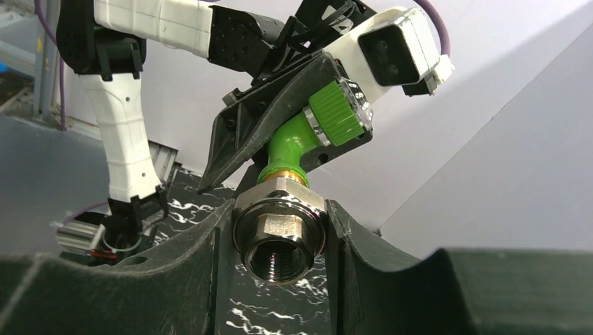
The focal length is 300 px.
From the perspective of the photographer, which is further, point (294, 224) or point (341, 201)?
point (341, 201)

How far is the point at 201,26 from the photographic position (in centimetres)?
31.3

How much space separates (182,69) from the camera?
688 millimetres

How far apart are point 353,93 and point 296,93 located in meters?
0.038

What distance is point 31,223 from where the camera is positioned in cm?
51.6

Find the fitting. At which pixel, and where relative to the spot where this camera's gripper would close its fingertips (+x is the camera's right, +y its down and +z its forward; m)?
(280, 236), offset (0.002, 0.006, -0.040)

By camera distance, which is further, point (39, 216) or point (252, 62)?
point (39, 216)

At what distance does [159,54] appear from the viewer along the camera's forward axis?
0.661 meters

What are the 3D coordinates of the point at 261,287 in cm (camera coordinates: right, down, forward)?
(-7.8, 25.7, 66.1)

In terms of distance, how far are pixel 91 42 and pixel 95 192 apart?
0.357 metres

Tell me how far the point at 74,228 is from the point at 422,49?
628mm

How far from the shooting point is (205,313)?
91 millimetres

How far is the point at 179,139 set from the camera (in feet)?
2.638

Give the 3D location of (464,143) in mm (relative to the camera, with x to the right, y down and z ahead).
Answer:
(498, -81, 896)

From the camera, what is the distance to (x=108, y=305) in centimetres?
4.9

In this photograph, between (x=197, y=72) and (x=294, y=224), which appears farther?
(x=197, y=72)

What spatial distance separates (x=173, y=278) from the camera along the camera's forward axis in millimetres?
67

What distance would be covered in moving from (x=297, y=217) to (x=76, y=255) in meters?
0.563
